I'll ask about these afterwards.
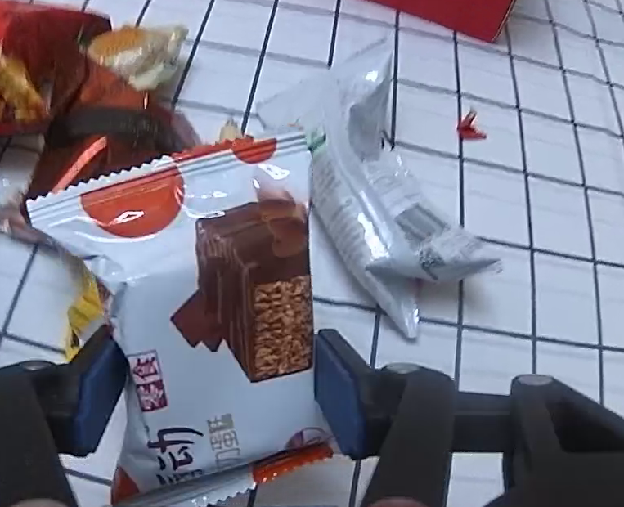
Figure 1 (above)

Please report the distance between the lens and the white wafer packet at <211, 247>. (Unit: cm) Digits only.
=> 12.9
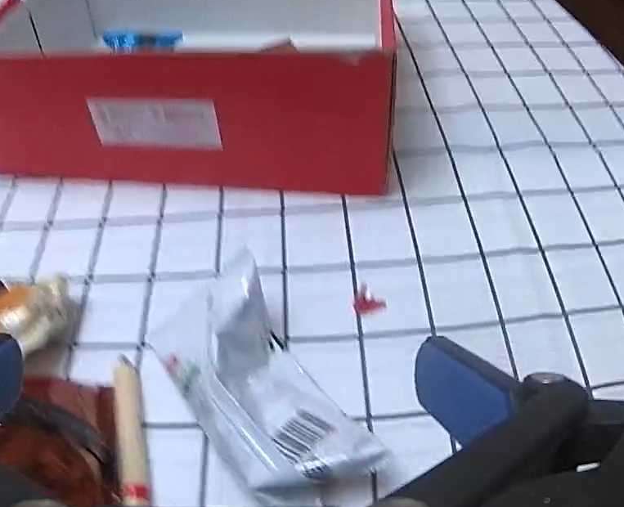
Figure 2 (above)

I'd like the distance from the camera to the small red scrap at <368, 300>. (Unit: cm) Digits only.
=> 32.5
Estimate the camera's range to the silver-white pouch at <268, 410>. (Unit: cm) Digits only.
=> 25.0
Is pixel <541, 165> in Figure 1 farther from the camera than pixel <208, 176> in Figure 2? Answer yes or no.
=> No.
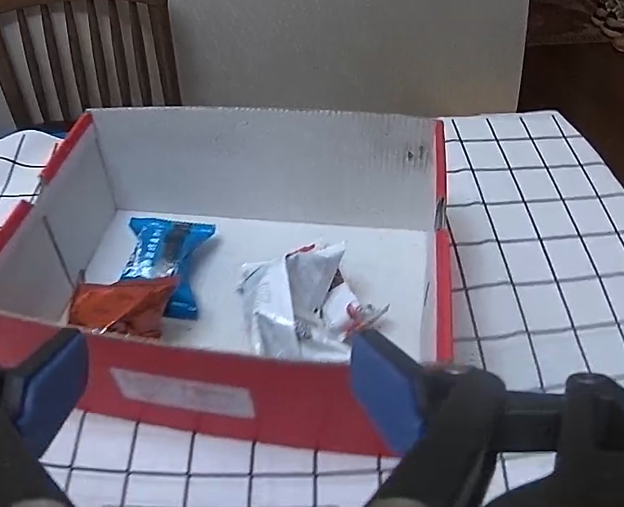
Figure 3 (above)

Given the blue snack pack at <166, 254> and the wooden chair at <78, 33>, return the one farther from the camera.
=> wooden chair
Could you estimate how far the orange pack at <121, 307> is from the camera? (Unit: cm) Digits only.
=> 37.1
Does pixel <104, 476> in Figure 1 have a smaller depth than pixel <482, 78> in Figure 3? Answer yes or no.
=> Yes.
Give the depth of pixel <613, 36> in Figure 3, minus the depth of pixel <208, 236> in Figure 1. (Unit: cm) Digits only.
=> 219.0
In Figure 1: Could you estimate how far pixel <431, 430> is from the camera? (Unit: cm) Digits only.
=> 8.1
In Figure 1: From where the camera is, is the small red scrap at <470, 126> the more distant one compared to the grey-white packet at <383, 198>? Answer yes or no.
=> Yes.
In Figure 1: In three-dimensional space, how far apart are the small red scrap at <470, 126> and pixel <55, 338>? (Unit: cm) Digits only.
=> 23.4
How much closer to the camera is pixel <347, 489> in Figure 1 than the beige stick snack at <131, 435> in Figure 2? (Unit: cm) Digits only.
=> 4.8
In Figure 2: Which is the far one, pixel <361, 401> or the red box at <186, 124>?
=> red box at <186, 124>
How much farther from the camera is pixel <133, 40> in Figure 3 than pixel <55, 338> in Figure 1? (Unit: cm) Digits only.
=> 87.1
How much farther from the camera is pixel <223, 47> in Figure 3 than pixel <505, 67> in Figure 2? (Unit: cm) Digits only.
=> 74.2
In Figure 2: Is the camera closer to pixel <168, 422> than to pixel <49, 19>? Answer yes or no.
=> Yes.
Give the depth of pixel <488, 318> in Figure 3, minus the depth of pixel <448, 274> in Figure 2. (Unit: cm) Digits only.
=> 9.0
